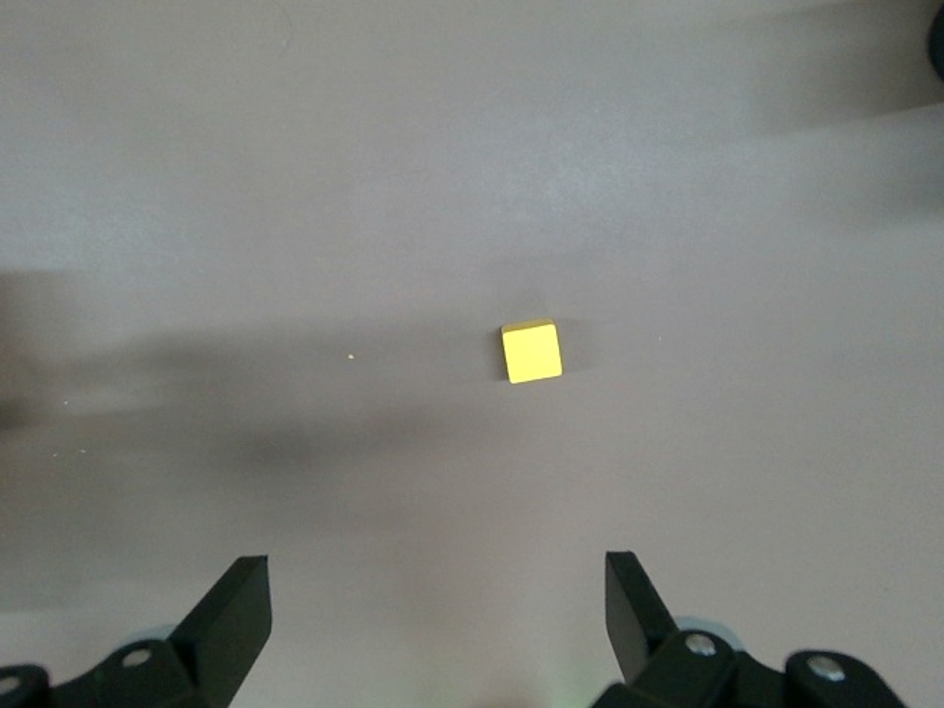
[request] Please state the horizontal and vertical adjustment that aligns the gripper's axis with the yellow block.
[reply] Right: 2.7 in; up: 0.9 in
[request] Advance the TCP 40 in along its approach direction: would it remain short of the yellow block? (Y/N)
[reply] N
